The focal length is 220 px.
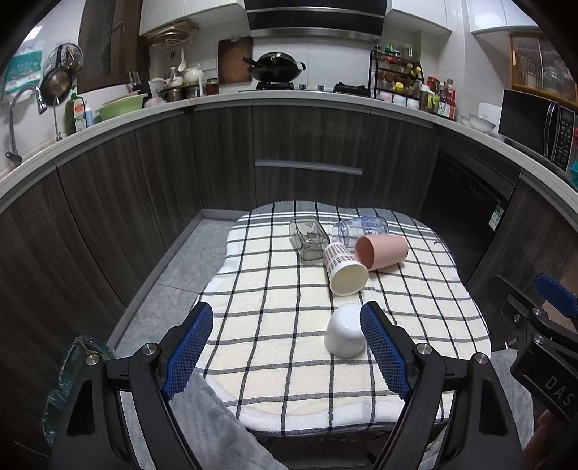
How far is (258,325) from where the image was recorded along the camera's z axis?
34.2cm

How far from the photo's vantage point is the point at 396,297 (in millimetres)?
390

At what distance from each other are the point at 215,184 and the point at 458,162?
134.1 centimetres

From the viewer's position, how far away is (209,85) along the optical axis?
1226 mm

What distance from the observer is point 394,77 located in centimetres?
103.6

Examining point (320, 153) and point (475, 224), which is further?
point (320, 153)

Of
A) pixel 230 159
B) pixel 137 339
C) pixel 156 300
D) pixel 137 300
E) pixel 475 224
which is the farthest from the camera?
pixel 230 159

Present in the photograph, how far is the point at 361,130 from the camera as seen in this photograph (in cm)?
96.8

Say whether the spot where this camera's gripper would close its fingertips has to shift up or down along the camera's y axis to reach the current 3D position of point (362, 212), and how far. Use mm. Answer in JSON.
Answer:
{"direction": "up", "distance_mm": 136}

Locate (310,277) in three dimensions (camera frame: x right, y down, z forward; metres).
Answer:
(0.047, 0.062, 0.432)

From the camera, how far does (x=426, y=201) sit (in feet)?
3.548

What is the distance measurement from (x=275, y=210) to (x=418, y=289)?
0.431 metres

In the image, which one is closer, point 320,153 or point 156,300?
point 156,300

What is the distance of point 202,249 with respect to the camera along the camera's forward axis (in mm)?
1239

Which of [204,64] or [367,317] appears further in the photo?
[204,64]

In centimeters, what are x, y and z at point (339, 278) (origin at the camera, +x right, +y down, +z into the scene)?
(9.0, 5.6, 37.0)

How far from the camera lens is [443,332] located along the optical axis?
0.315m

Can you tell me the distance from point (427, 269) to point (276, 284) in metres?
0.354

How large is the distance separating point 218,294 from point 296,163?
3.084 feet

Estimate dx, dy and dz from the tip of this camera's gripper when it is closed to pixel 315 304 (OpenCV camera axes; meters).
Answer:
(0.050, 0.070, 0.249)

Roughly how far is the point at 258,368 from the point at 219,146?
117.5cm

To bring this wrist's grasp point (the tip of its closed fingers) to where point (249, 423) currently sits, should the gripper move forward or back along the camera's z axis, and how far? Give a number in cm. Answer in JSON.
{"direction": "forward", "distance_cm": 8.5}

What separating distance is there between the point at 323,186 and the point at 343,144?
0.875 feet

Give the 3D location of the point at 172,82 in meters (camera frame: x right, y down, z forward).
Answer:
(-0.876, -1.246, 1.172)

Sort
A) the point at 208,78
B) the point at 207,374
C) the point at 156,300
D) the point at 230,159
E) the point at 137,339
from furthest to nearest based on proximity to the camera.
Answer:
the point at 208,78 → the point at 230,159 → the point at 156,300 → the point at 137,339 → the point at 207,374

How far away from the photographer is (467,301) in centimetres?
36.4

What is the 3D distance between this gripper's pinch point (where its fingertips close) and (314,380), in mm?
212
